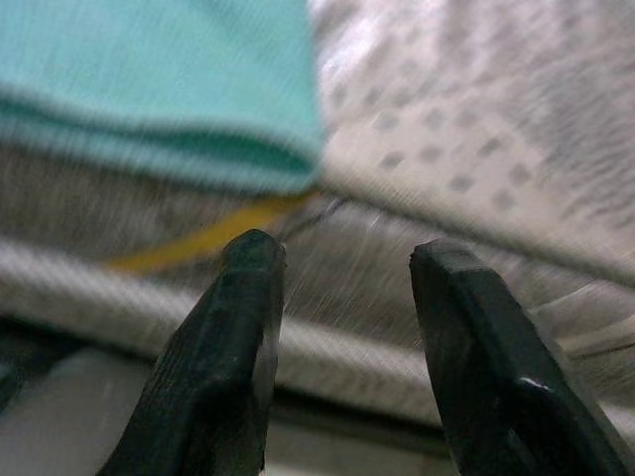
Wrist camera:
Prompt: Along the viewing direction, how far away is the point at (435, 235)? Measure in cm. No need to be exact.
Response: About 14 cm.

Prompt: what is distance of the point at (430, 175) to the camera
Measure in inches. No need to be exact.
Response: About 6 in.

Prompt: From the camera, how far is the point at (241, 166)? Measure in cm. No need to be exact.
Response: About 12 cm.

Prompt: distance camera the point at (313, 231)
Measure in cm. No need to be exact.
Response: About 14 cm.

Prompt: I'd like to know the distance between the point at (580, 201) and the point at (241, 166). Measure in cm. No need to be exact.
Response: About 13 cm.

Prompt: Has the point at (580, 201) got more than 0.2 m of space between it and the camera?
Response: Nope.

